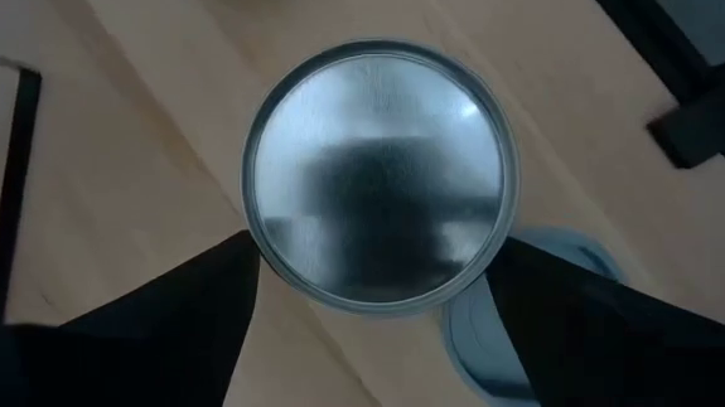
Q: From this photo, how wide is the tall can?
a. 0.8 inches
b. 0.4 inches
c. 1.4 inches
d. 2.5 inches
A: d
Q: Camera distance of the tall can?
a. 3.7 inches
b. 2.4 inches
c. 1.0 inches
d. 1.5 inches
A: a
